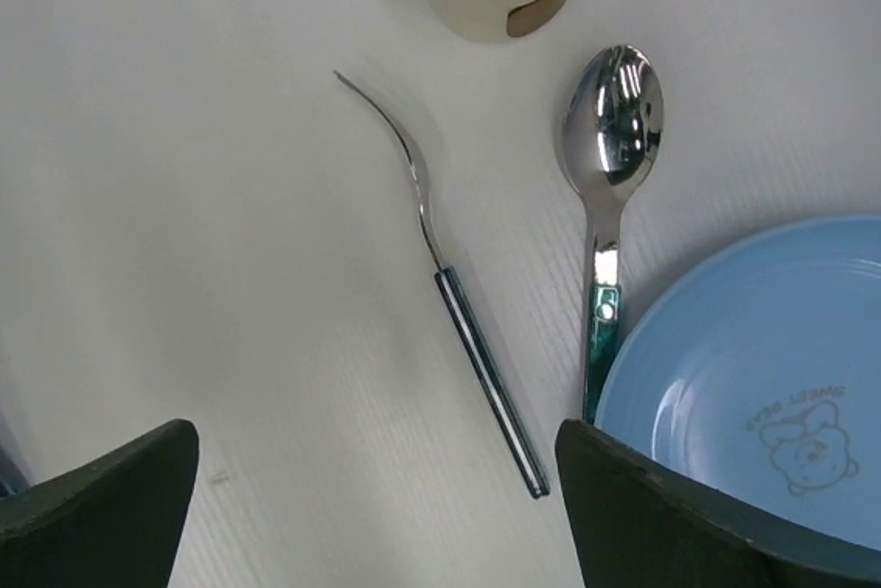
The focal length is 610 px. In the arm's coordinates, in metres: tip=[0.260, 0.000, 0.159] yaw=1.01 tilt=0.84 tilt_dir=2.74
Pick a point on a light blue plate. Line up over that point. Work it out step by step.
Light blue plate: at (748, 385)
Spot straight below the gripper: (431, 373)
Gap right in the image ~ 0.141 m
Gap up in the image ~ -0.001 m
Image right, in the arm's axes = (cos(yaw), sin(yaw)) = (cos(1.01), sin(1.01)) = (0.532, 0.847)
Image up, in the arm's axes = (-sin(yaw), cos(yaw)) = (-0.847, 0.532)
Move = gap right * image right + gap up * image up = 0.141 * (0.532, 0.847) + (-0.001) * (-0.847, 0.532) = (0.076, 0.119) m
Target = tip + move = (0.260, 0.000) + (0.076, 0.119) = (0.336, 0.119) m
Distance to move = sqrt(0.076**2 + 0.119**2) = 0.141 m
Already lined up (within 0.02 m)? 0.141 >= 0.02, so no
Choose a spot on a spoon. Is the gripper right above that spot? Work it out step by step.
Spoon: at (612, 125)
Spot straight below the gripper: (431, 373)
Gap right in the image ~ 0.077 m
Gap up in the image ~ 0.107 m
Image right, in the arm's axes = (cos(yaw), sin(yaw)) = (cos(1.01), sin(1.01)) = (0.532, 0.847)
Image up, in the arm's axes = (-sin(yaw), cos(yaw)) = (-0.847, 0.532)
Move = gap right * image right + gap up * image up = 0.077 * (0.532, 0.847) + 0.107 * (-0.847, 0.532) = (-0.050, 0.122) m
Target = tip + move = (0.260, 0.000) + (-0.050, 0.122) = (0.210, 0.122) m
Distance to move = sqrt((-0.050)**2 + 0.122**2) = 0.132 m
Lined up (within 0.02 m)? 0.132 >= 0.02, so no
